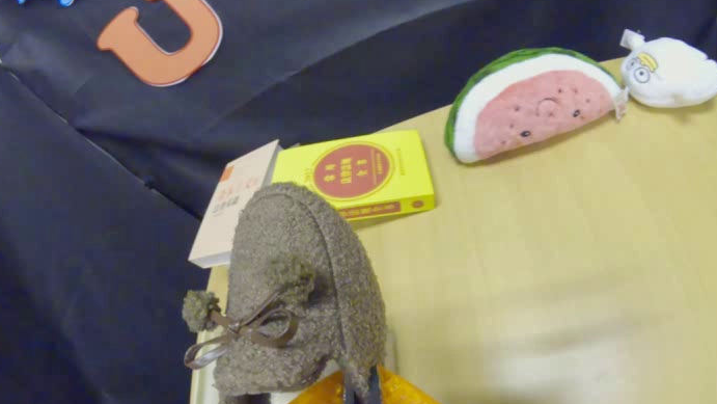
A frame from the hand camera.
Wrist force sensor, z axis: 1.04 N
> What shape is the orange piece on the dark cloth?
It is shaped like a letter U or J.
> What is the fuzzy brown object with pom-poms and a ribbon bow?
It looks like a fuzzy brown hat.
> Which is farther away in this picture, the watermelon-slice plush at (x=534, y=103) or the point at (x=453, y=202)?
the point at (x=453, y=202)
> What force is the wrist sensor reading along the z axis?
1.04 N
> What's the distance between the watermelon-slice plush at (x=534, y=103) and the wooden table at (x=636, y=279)?
0.317 metres
> Which object has the greater depth, the wooden table at (x=636, y=279) or the yellow book at (x=367, y=173)?
the yellow book
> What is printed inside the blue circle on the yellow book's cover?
The circle is red, not blue.
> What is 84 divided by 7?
12
